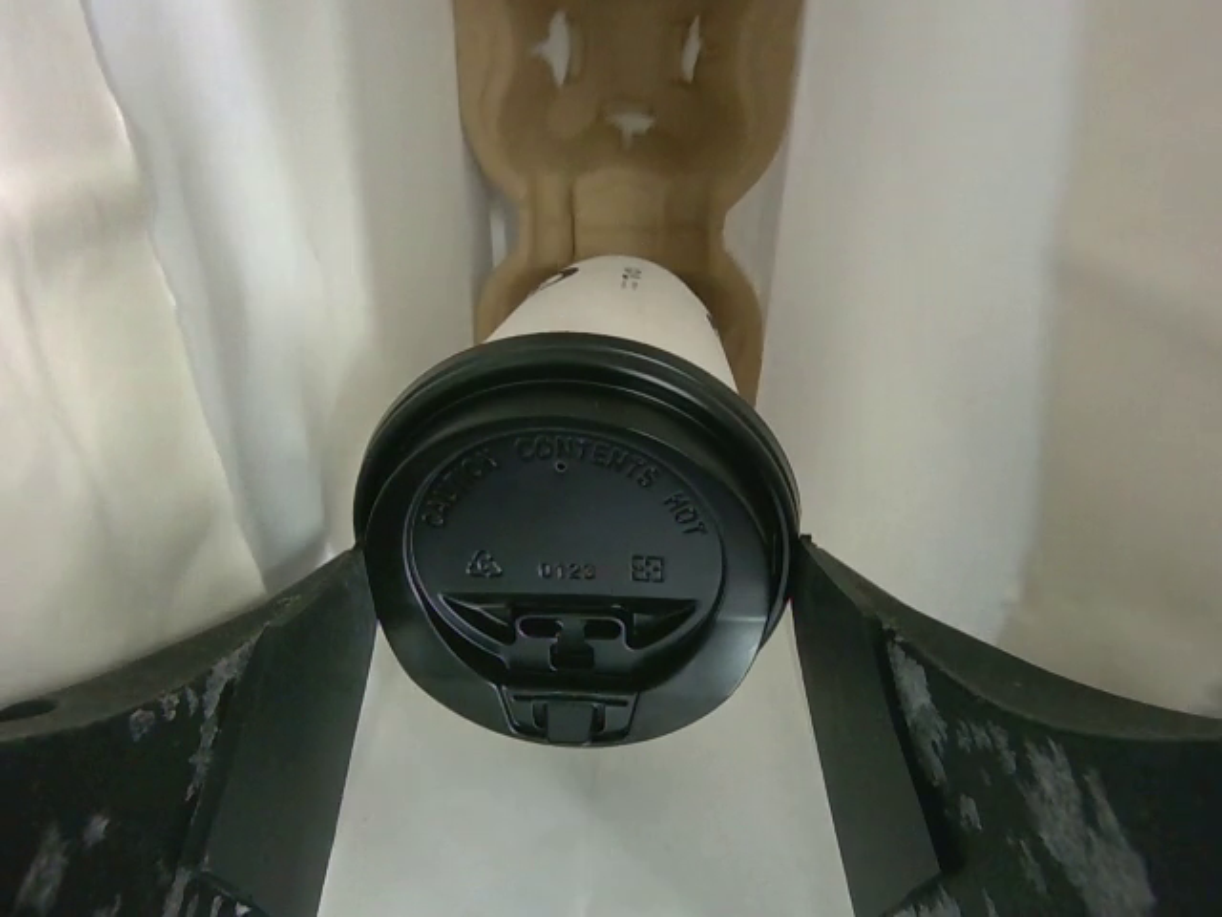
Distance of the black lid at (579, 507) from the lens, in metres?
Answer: 0.132 metres.
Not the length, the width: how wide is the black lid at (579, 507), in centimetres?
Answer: 8.1 centimetres.
